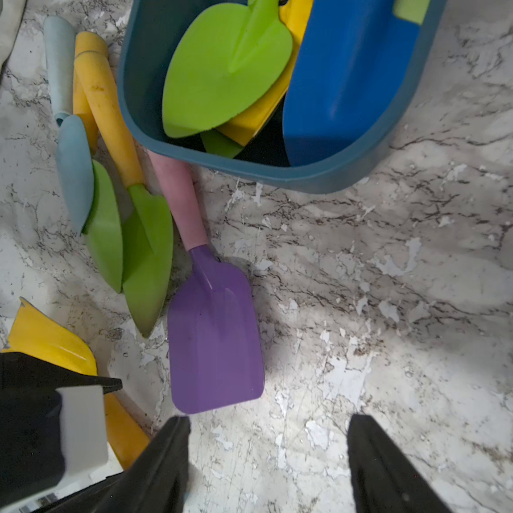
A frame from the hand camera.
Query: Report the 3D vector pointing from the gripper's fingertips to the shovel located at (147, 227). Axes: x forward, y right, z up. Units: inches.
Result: [5.4, -3.5, 3.1]
